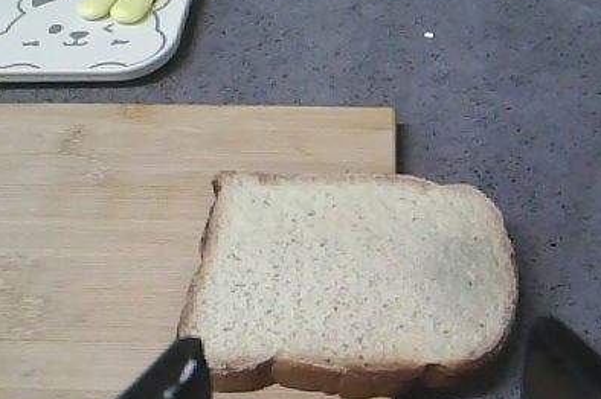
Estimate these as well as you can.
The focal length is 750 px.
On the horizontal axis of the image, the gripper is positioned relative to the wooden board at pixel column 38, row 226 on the right.
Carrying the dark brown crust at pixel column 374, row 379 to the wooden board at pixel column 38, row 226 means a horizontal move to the left in the frame.
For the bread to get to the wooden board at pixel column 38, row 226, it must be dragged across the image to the left.
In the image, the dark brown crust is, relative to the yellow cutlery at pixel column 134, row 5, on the right.
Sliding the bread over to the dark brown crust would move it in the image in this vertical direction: down.
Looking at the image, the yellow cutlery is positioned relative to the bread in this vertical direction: up.
